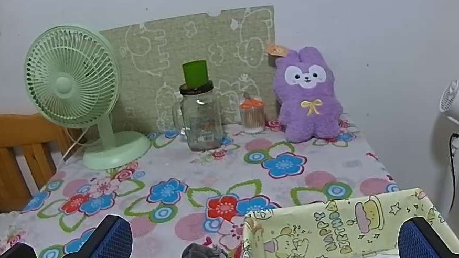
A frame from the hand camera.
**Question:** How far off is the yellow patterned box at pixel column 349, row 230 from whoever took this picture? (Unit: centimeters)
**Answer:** 33 cm.

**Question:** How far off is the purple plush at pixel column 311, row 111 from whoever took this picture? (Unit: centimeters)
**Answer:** 67 cm.

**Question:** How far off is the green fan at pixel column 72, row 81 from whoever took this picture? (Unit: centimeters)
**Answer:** 53 cm.

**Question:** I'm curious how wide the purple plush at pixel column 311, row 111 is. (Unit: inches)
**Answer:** 5 in.

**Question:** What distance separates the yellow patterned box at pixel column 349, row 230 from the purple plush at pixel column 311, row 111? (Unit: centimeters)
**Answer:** 37 cm.

